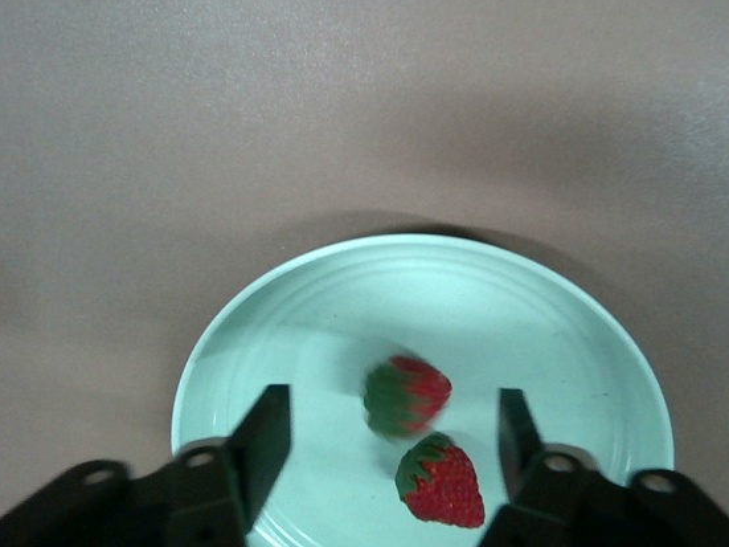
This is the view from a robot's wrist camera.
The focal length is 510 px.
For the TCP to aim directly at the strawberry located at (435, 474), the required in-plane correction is 14 mm to the right and 36 mm down.
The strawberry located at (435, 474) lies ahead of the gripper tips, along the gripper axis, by 34 mm.
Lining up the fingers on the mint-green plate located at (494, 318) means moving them 37 mm to the right and 25 mm up.
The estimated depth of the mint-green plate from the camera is 205 mm.
